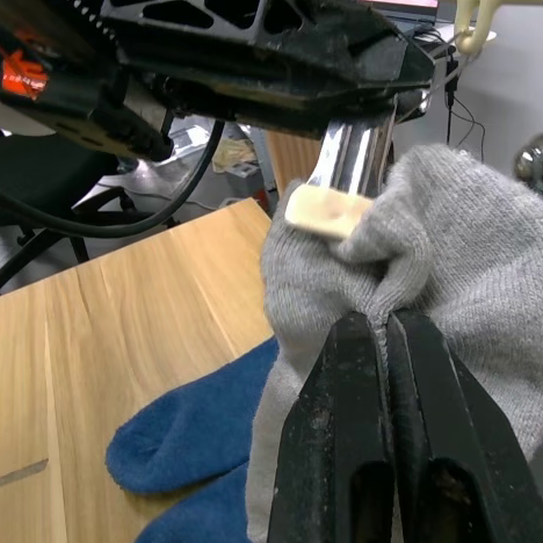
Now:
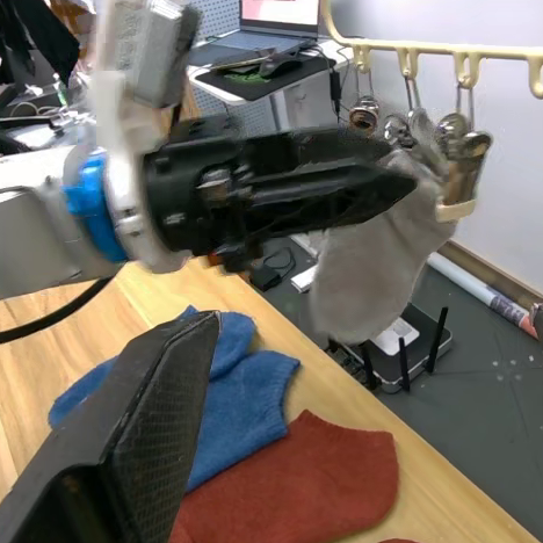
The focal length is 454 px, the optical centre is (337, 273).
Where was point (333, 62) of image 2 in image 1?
[452, 48]
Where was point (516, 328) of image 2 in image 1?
out of view
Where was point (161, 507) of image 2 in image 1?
on the gripper
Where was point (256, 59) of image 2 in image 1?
hidden
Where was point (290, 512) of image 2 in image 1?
out of view
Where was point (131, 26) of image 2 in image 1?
out of view
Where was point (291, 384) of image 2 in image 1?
hidden
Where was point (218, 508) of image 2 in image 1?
out of view
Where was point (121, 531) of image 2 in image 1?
on the gripper
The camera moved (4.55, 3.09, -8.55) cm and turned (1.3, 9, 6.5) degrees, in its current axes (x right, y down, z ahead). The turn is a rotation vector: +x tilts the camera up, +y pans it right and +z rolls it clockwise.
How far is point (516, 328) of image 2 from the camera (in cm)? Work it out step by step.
Same point in image 1: out of view, so can't triangulate
Depth by eye ≈ 115.1 cm
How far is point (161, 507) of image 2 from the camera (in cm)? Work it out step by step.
Same point in image 1: it moves with the camera, so can't triangulate
Depth by eye ≈ 7.1 cm
